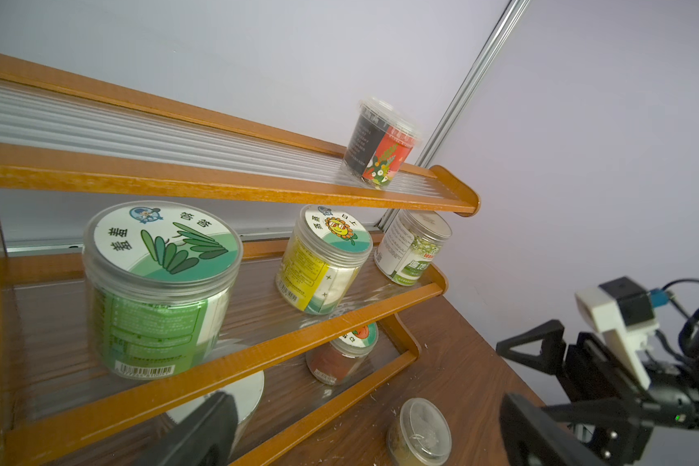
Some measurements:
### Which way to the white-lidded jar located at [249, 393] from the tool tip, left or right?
Left.

